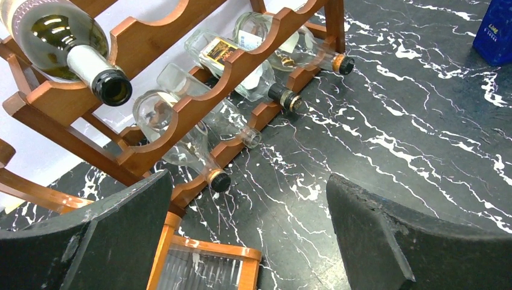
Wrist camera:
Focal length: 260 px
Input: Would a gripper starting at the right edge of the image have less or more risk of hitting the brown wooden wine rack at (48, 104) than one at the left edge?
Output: Less
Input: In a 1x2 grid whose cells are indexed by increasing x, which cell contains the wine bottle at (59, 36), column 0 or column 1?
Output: Column 0
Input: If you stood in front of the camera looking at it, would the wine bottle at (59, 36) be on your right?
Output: Yes
